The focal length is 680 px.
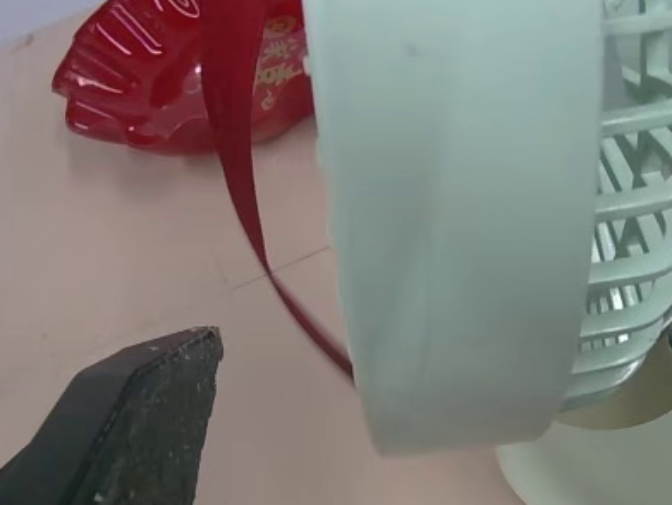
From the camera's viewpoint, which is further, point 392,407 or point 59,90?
point 59,90

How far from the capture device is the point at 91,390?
0.07 metres

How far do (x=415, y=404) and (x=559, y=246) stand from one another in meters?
0.03

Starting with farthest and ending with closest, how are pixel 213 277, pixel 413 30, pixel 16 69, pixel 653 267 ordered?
pixel 16 69
pixel 213 277
pixel 653 267
pixel 413 30

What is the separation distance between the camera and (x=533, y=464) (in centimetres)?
24.6

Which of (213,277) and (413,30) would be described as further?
(213,277)

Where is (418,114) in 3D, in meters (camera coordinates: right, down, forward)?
(0.008, -0.013, 0.066)

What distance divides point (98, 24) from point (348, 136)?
20.15 inches

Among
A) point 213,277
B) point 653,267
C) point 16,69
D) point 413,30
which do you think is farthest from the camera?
point 16,69

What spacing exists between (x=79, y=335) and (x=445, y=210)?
352mm

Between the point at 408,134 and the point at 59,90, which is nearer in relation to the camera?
the point at 408,134

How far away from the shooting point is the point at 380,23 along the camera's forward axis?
6.5cm

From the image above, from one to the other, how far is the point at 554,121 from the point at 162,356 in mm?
52

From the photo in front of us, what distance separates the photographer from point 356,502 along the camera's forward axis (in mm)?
261

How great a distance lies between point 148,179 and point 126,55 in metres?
0.12

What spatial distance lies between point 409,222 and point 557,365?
2.8 cm

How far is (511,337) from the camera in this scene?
0.08 m

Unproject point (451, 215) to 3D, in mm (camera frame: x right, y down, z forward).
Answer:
(12, -4, 69)

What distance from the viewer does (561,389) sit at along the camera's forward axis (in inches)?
3.31

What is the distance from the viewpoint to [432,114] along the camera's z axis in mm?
66

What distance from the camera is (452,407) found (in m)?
0.09

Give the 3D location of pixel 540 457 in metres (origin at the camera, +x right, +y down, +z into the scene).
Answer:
(0.078, 0.078, 0.247)

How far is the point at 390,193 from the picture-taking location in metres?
0.07
